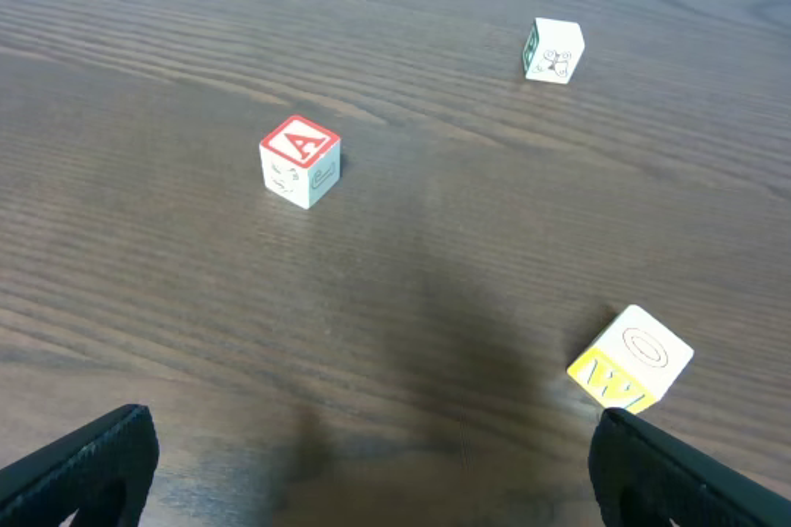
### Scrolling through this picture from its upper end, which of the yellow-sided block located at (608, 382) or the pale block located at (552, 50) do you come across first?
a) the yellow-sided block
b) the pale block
b

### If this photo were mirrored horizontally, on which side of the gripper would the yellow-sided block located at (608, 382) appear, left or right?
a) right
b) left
b

